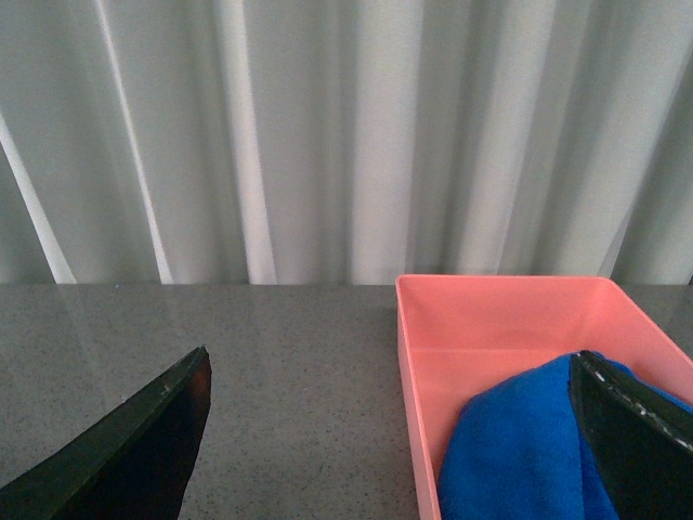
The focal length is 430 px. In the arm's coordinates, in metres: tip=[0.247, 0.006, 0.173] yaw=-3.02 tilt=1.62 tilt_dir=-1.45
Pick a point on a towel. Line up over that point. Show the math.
Towel: pixel (520, 456)
Spot straight below the gripper: below the picture
Offset right in the picture ≈ 0.118 m
Offset up in the picture ≈ 0.144 m
Picture right, in the arm's axes = (cos(yaw), sin(yaw)) = (cos(-3.02), sin(-3.02)) = (-0.993, -0.121)
Picture up, in the arm's axes = (-sin(yaw), cos(yaw)) = (0.121, -0.993)
Move = offset right · picture right + offset up · picture up = 0.118 · (-0.993, -0.121) + 0.144 · (0.121, -0.993) = (-0.100, -0.157) m
Goal = tip + move = (0.247, 0.006) + (-0.100, -0.157) = (0.147, -0.151) m
Length of the move = √((-0.100)² + (-0.157)²) = 0.186 m
Lined up already (within 0.02 m)? 0.186 ≥ 0.02, so no
